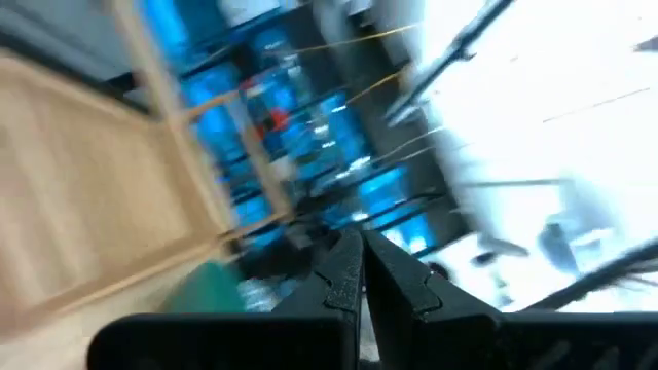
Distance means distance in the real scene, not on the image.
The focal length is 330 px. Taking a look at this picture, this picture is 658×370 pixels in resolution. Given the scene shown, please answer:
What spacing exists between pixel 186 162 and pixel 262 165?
1.508 m

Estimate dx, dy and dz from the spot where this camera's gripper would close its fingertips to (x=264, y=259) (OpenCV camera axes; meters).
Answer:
(-0.161, 0.141, 0.634)

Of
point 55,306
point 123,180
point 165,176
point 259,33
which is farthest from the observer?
point 259,33

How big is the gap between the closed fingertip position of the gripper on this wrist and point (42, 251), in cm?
35.2

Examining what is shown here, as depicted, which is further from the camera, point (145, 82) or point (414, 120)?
point (414, 120)

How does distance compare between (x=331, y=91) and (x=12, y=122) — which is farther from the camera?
(x=331, y=91)

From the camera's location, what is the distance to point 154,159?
1.991 ft

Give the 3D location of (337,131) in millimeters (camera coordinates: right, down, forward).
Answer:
(74, -781, 4568)

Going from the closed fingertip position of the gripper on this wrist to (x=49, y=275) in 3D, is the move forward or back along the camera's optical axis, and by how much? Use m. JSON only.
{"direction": "forward", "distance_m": 0.198}

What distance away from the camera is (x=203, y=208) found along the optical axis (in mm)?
628

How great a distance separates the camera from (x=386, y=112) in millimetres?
4694

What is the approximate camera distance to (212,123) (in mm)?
3949

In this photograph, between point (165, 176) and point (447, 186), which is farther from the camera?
point (447, 186)

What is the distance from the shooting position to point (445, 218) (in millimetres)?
4769

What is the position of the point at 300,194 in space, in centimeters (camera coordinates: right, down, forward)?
(-21.9, 4.7, 231.5)

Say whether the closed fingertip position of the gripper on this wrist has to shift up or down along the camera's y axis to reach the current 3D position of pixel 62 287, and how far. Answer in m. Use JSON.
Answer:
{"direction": "down", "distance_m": 0.076}

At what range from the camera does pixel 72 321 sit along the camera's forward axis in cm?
29.8

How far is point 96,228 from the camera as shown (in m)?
0.394

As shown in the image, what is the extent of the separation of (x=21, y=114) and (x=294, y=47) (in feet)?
15.442

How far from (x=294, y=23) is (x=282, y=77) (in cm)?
85.2

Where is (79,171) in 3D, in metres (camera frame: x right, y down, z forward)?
(-0.313, -0.021, 0.408)

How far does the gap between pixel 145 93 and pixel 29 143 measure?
12.51 inches

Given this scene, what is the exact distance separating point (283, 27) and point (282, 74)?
2.366 ft

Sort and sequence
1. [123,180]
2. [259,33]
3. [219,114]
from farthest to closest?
[259,33] → [219,114] → [123,180]

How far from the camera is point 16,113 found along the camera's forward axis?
35.1 cm

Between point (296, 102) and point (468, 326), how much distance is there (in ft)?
15.386

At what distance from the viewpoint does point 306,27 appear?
4.733m
